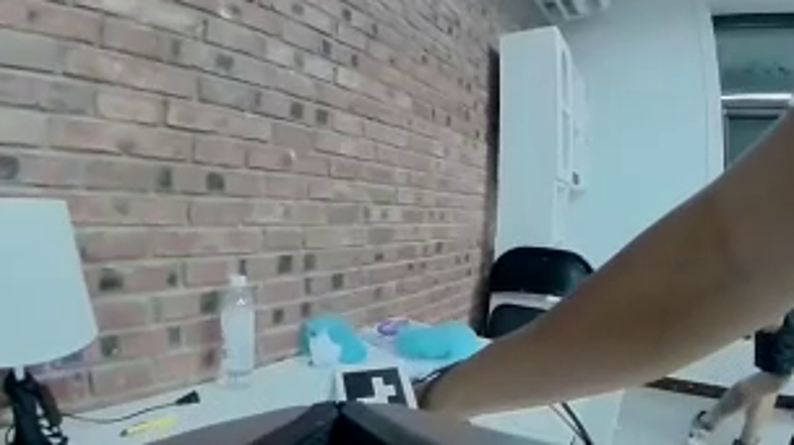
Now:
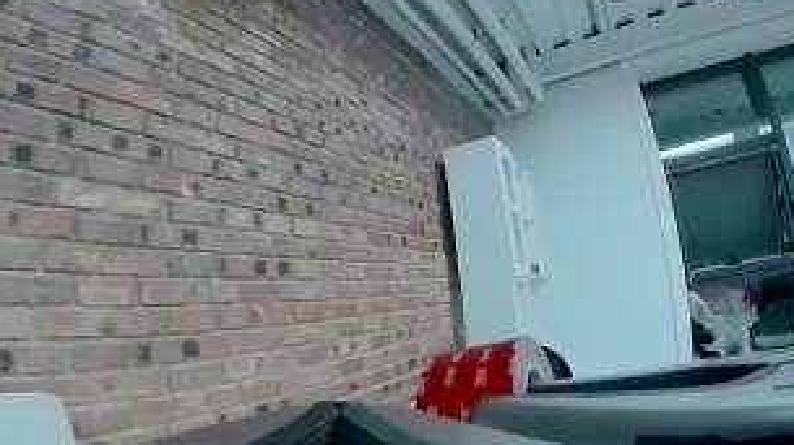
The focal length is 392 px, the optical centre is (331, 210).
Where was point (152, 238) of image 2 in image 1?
[183, 55]
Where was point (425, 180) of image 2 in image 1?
[477, 64]
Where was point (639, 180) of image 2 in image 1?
[695, 113]
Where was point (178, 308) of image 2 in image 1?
[205, 136]
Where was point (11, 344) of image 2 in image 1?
[18, 151]
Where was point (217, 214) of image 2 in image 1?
[256, 44]
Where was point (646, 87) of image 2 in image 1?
[718, 18]
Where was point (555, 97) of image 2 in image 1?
[621, 8]
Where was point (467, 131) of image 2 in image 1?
[526, 22]
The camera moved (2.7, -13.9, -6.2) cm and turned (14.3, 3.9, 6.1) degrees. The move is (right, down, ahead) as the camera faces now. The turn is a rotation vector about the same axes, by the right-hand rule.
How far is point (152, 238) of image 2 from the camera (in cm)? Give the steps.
In image 1: (183, 55)
Lens distortion: too large to triangulate
Depth by eye ≈ 76.3 cm
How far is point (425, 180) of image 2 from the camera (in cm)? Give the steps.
In image 1: (477, 64)
Lens distortion: too large to triangulate
Depth by eye ≈ 182.8 cm
